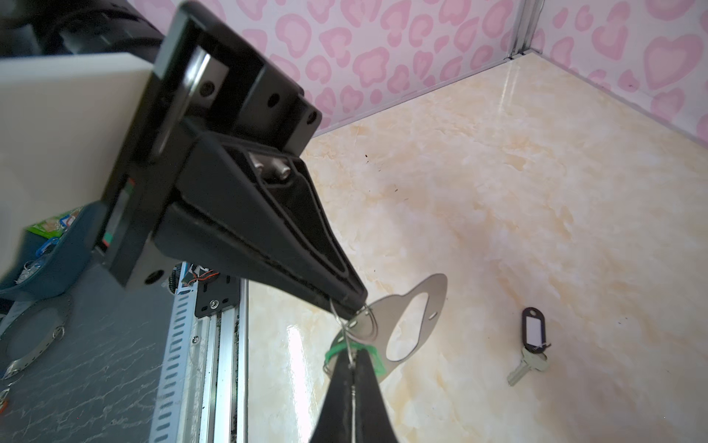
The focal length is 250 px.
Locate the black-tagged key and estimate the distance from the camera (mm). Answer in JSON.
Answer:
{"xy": [532, 337], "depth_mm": 277}

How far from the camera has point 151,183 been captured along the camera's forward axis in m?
0.09

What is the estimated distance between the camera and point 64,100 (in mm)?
66

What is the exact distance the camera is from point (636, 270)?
0.960 ft

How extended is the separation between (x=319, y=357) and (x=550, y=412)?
9.83 inches

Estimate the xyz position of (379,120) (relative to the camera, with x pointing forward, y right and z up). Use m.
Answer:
(0.562, 0.063, 0.217)

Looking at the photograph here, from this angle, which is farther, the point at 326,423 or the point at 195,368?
the point at 195,368

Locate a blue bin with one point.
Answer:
(50, 260)

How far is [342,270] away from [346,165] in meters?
0.41

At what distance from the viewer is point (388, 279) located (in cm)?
35.5

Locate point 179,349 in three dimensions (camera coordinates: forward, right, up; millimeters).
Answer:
(368, -256, -175)

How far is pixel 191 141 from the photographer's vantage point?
3.19 inches

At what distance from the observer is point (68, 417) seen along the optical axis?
1.140 feet

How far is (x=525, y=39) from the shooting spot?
60.0 centimetres

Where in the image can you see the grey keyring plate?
(429,303)

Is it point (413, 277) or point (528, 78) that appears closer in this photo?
point (413, 277)

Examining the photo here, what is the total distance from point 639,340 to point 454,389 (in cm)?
19.7

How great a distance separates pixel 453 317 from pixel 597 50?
0.57 metres

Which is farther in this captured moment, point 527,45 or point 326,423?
point 527,45

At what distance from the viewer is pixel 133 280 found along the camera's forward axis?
0.324ft
